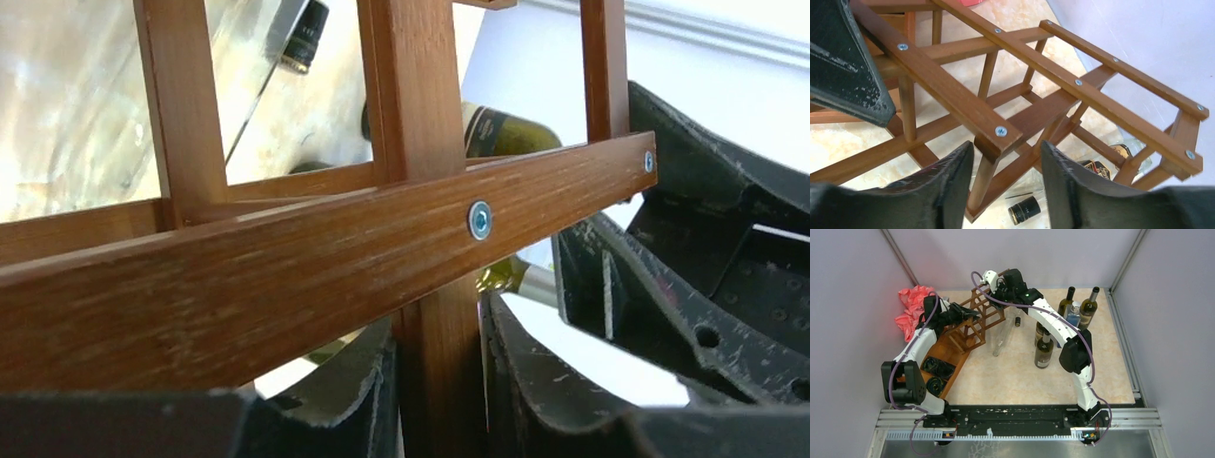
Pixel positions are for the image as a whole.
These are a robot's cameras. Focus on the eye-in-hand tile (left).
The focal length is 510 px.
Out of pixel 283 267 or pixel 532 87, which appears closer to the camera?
pixel 283 267

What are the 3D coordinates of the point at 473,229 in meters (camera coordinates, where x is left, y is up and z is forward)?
(-0.014, 0.000, 0.101)

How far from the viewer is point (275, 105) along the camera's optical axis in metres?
0.410

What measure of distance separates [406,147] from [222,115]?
0.988 ft

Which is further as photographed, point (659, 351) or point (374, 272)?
point (659, 351)

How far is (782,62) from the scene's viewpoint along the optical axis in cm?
75.1

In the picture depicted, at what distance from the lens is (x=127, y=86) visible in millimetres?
286

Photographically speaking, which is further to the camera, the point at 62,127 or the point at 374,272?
the point at 62,127

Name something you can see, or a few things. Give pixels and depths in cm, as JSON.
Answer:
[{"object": "wine rack", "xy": [293, 252], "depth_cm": 7.6}, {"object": "green bottle", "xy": [506, 134], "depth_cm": 50.1}]

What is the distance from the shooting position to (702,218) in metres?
0.213

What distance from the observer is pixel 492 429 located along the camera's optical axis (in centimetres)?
11.0

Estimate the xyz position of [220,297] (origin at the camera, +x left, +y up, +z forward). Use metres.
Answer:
(0.024, -0.009, 0.068)

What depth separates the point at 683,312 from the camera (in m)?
0.171

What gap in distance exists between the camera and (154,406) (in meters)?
0.035

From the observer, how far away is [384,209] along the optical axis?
0.285ft

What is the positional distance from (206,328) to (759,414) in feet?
0.199

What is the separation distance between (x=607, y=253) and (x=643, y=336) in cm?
3.7

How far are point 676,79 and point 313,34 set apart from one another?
70.2cm
